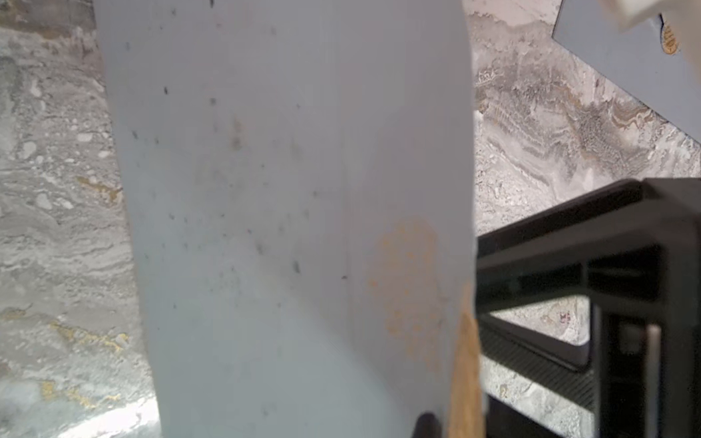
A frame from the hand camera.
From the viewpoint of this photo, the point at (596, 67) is 265 mm away.
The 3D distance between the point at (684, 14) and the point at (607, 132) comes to 224 mm.
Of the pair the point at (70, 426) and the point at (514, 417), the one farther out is the point at (70, 426).
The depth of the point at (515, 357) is 137 mm.
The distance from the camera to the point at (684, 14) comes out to 84 mm.
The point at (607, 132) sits 281 mm from the camera.
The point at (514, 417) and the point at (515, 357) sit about 35 mm from each other.
